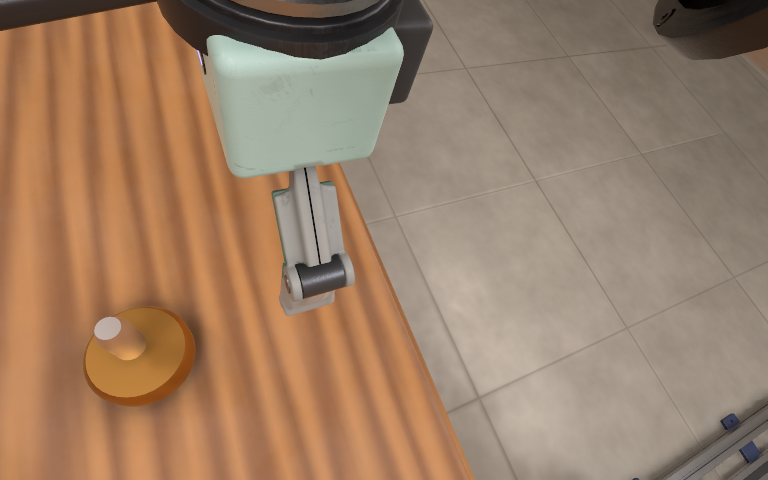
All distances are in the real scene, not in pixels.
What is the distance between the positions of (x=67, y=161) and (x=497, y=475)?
1.13 m

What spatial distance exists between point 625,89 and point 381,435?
86.72 inches

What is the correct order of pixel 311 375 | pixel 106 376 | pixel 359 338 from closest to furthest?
pixel 106 376
pixel 311 375
pixel 359 338

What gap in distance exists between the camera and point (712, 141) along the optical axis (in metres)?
1.97

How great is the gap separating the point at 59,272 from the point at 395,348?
287 mm

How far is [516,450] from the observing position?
111.6cm

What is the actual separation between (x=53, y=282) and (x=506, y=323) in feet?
3.82

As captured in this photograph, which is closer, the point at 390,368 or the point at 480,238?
the point at 390,368

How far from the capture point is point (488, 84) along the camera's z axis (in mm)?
1778

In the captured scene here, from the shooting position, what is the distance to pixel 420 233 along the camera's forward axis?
135.8 cm

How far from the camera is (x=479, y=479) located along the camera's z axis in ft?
3.48

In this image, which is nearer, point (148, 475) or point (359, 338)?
point (148, 475)

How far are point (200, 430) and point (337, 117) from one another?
0.29 metres

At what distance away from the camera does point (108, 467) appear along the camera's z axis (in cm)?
29.1

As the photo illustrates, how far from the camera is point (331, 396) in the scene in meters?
0.35

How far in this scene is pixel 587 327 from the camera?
1.34 metres

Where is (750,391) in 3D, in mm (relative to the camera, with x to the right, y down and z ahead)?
(1209, 500, 1374)

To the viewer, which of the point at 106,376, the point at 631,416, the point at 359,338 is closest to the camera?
the point at 106,376

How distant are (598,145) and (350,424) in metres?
1.79

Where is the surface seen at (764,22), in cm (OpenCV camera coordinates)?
(4.9, -2.8, 5.3)

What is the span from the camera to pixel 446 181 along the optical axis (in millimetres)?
1482

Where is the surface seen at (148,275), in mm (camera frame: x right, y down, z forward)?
(-201, 30, 356)

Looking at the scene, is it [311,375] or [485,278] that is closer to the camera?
[311,375]
